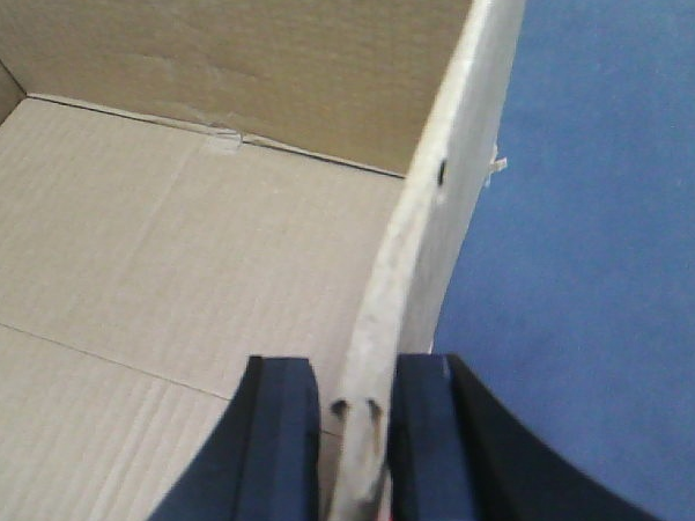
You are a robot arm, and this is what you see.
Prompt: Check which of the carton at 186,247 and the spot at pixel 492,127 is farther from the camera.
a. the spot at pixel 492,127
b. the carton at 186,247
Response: b

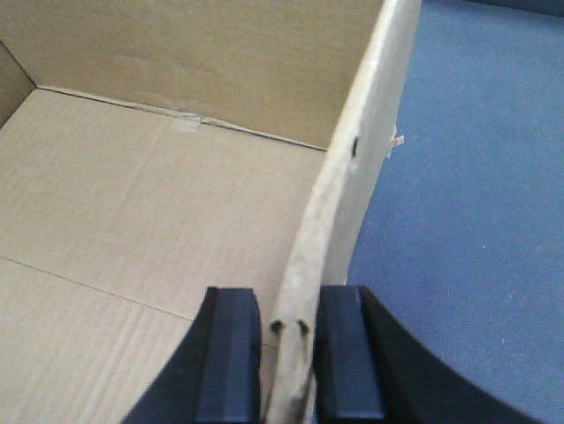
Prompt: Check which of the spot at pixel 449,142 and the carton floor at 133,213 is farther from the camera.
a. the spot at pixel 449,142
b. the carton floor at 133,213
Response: a

